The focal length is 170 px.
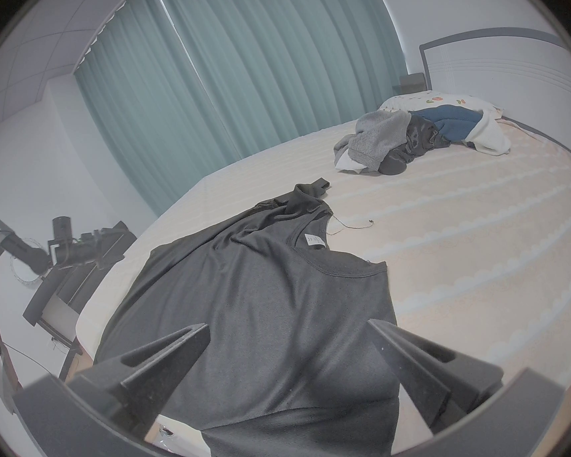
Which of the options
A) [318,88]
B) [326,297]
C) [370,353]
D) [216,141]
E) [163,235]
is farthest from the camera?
[216,141]

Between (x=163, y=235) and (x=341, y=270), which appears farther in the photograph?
(x=163, y=235)

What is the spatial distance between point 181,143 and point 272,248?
190.0 cm

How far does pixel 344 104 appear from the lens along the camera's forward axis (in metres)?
1.223

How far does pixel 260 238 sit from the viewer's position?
0.941 ft

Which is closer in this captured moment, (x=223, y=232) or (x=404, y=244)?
(x=404, y=244)

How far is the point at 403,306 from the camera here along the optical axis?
0.451ft

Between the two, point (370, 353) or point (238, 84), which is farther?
point (238, 84)

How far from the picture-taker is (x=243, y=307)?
20.4 cm

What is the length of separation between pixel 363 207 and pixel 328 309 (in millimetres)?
186

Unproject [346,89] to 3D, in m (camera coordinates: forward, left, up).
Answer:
(1.147, -0.499, 1.137)

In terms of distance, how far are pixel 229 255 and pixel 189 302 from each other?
0.353 feet

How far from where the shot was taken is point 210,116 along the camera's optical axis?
1366 millimetres

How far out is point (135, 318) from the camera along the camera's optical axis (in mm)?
259

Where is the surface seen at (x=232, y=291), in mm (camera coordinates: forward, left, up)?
(231, 76, -90)

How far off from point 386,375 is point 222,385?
0.154 meters

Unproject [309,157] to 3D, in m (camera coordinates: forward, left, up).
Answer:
(0.617, -0.089, 0.263)

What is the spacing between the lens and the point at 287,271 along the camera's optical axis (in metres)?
0.217

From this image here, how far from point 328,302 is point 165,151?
2.174 metres

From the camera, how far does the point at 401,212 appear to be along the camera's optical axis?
9.20 inches

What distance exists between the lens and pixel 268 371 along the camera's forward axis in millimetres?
130

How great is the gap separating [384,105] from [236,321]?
140.0 cm

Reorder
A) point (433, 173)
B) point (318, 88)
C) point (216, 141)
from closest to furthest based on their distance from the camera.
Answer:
point (433, 173) < point (318, 88) < point (216, 141)
